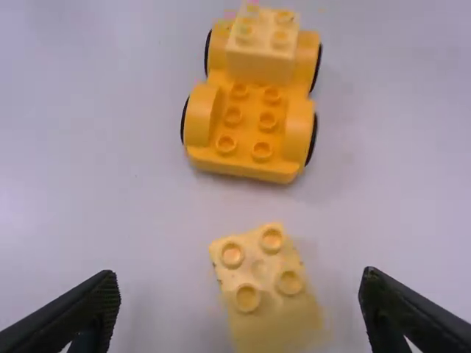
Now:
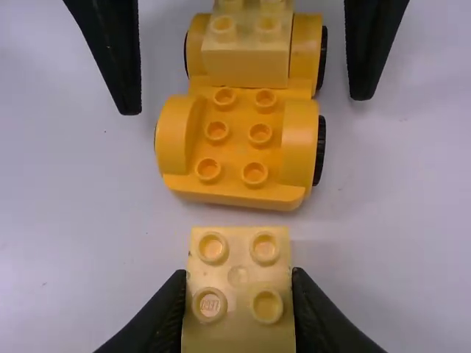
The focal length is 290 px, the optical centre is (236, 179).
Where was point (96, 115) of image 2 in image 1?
[151, 36]
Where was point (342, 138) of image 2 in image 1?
[329, 94]
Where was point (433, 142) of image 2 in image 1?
[392, 111]
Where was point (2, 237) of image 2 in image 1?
[65, 100]
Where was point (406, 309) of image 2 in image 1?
[340, 203]
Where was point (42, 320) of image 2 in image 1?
[87, 157]
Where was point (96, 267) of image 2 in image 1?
[132, 134]
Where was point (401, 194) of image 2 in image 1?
[359, 137]
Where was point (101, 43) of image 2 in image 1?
moved
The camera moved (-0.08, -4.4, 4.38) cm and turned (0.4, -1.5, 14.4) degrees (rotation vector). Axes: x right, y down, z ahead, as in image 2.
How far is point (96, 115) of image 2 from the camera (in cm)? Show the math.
In image 1: (151, 36)
Lens distortion: small
Without the rotation = (151, 36) rotated by (-0.4, 1.5, -14.4) degrees = (127, 64)
Shift in y = 64 - 115 = -51 px
Pixels from centre = 64 - 179 = -115 px
Depth = (focal length * move down - pixels from centre * move ahead) / shift = (290 * (-4.4) - (-115) * 4.38) / (-51) = (-1276 - (-503.7)) / (-51) = -772.3 / (-51) = 15.1 cm
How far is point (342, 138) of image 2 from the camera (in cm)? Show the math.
In image 1: (329, 94)
Lens distortion: small
Without the rotation = (329, 94) rotated by (-0.4, 1.5, -14.4) degrees = (313, 74)
Shift in y = 74 - 138 = -64 px
Pixels from centre = 74 - 179 = -105 px
Depth = (focal length * move down - pixels from centre * move ahead) / shift = (290 * (-4.4) - (-105) * 4.38) / (-64) = (-1276 - (-459.9)) / (-64) = -816.1 / (-64) = 12.8 cm
